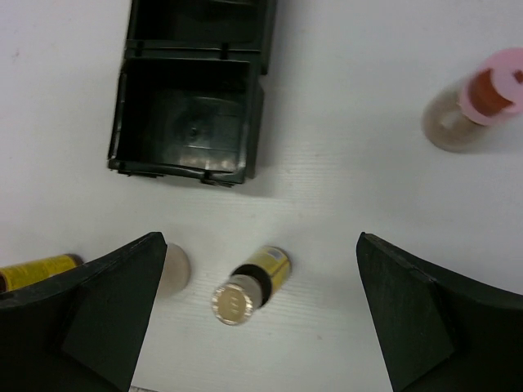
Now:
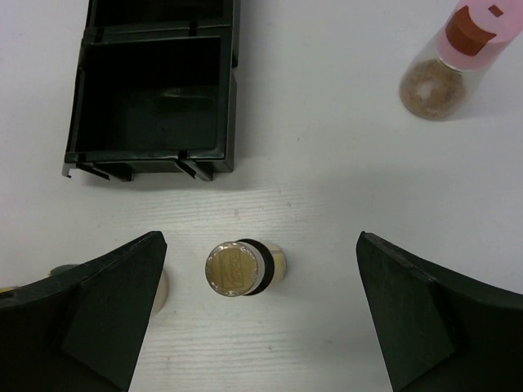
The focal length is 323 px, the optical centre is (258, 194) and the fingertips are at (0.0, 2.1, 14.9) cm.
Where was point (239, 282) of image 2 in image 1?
[236, 316]
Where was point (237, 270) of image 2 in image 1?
[235, 308]
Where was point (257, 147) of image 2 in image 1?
[279, 156]
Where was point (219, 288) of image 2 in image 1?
[221, 318]
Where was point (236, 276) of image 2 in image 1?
[234, 312]
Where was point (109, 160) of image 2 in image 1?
[144, 170]
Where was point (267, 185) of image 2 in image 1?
[283, 195]
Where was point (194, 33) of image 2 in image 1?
[225, 55]
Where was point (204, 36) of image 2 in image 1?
[234, 60]
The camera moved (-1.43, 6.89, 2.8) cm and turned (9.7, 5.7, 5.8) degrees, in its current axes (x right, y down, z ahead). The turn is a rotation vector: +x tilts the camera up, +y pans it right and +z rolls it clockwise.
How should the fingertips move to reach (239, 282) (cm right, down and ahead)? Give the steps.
In image 1: (236, 316)
Lens distortion: small
Without the rotation = (236, 316) rotated by (-9.7, -5.7, -5.8) degrees = (217, 389)
Disparity in y = 389 - 282 = 107 px
Pixels from centre = 389 - 194 = 195 px
Depth = (focal length · move down - pixels from centre · move ahead) / disparity = (323 · 6.89 - 195 · 2.8) / 107 = (2225.47 - 546) / 107 = 1679.47 / 107 = 15.7 cm
Right of the camera = (x - centre x) · depth / focal length = (239 - 258) · 15.7 / 323 = -0.9 cm
Down from the camera = (y - centre y) · depth / focal length = (282 - 194) · 15.7 / 323 = 4.3 cm
From the fingertips = (right, down, depth) - fingertips = (-0.9, 4.3, 15.7) - (0.0, 2.1, 14.9) = (-0.9, 2.2, 0.8) cm
Is that point where the fingertips would close? no
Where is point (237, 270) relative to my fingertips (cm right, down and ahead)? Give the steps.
In image 1: (235, 308)
Lens distortion: small
Without the rotation = (235, 308) rotated by (-9.7, -5.7, -5.8) degrees = (215, 379)
Disparity in y = 379 - 270 = 109 px
Pixels from centre = 379 - 194 = 185 px
Depth = (focal length · move down - pixels from centre · move ahead) / disparity = (323 · 6.89 - 185 · 2.8) / 109 = (2225.47 - 518) / 109 = 1707.47 / 109 = 15.7 cm
Right of the camera = (x - centre x) · depth / focal length = (237 - 258) · 15.7 / 323 = -1.0 cm
Down from the camera = (y - centre y) · depth / focal length = (270 - 194) · 15.7 / 323 = 3.7 cm
From the fingertips = (right, down, depth) - fingertips = (-1.0, 3.7, 15.7) - (0.0, 2.1, 14.9) = (-1.0, 1.6, 0.8) cm
Is that point where the fingertips would close? maybe
